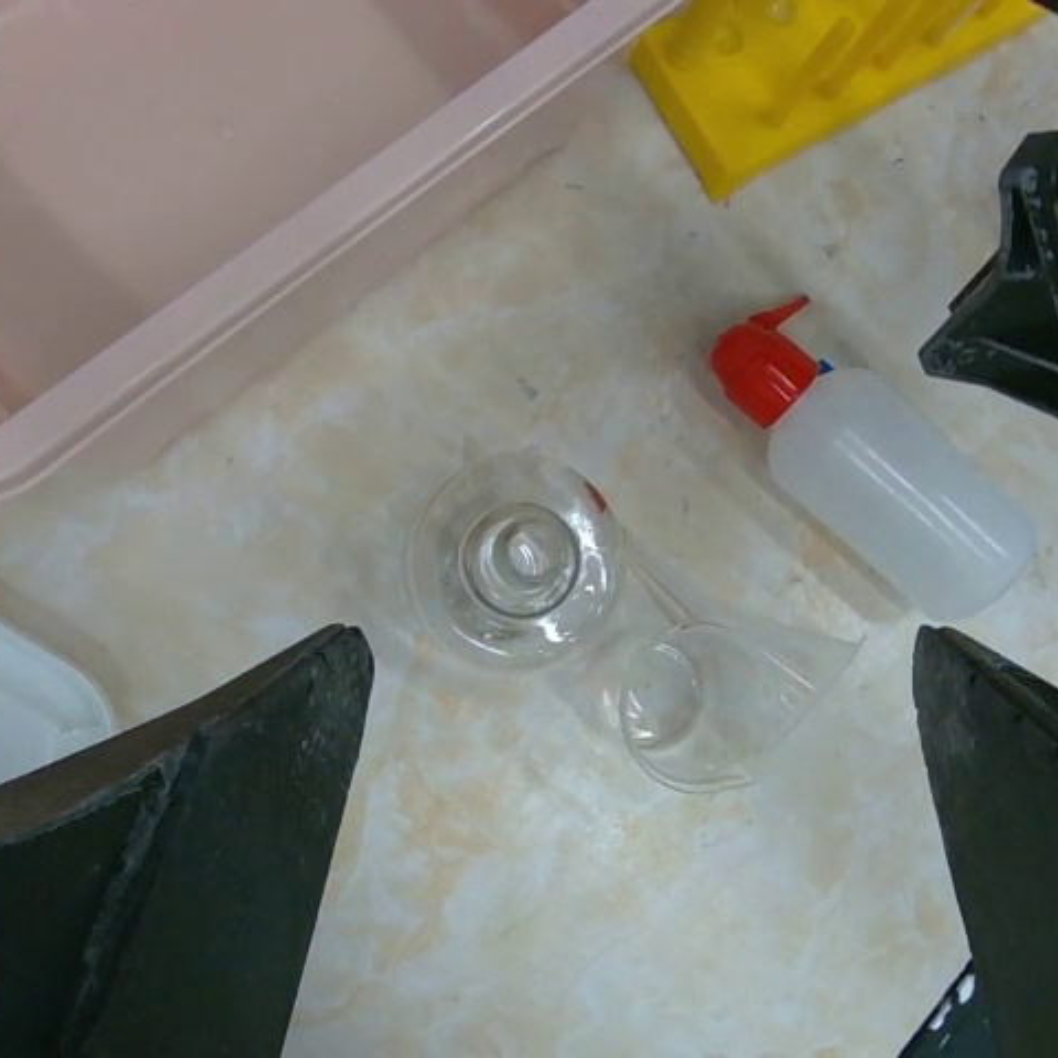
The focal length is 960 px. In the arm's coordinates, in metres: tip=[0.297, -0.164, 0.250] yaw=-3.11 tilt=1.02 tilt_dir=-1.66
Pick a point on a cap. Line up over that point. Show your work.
Cap: at (768, 369)
Spot straight below the gripper: (528, 658)
Error right in the picture ≈ 0.090 m
Error up in the picture ≈ 0.112 m
Picture right, in the arm's axes = (cos(yaw), sin(yaw)) = (cos(-3.11), sin(-3.11)) = (-1.000, -0.032)
Picture up, in the arm's axes = (-sin(yaw), cos(yaw)) = (0.032, -1.000)
Move = error right * picture right + error up * picture up = 0.090 * (-1.000, -0.032) + 0.112 * (0.032, -1.000) = (-0.086, -0.115) m
Goal = tip + move = (0.297, -0.164) + (-0.086, -0.115) = (0.211, -0.279) m
Length of the move = sqrt((-0.086)^2 + (-0.115)^2) = 0.144 m
Lined up already (within 0.02 m)? 0.144 >= 0.02, so no
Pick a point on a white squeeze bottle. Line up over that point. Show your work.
White squeeze bottle: at (871, 468)
Spot straight below the gripper: (528, 658)
Error right in the picture ≈ 0.130 m
Error up in the picture ≈ 0.074 m
Picture right, in the arm's axes = (cos(yaw), sin(yaw)) = (cos(-3.11), sin(-3.11)) = (-1.000, -0.032)
Picture up, in the arm's axes = (-sin(yaw), cos(yaw)) = (0.032, -1.000)
Move = error right * picture right + error up * picture up = 0.130 * (-1.000, -0.032) + 0.074 * (0.032, -1.000) = (-0.128, -0.078) m
Goal = tip + move = (0.297, -0.164) + (-0.128, -0.078) = (0.169, -0.242) m
Length of the move = sqrt((-0.128)^2 + (-0.078)^2) = 0.150 m
Lined up already (within 0.02 m)? 0.150 >= 0.02, so no
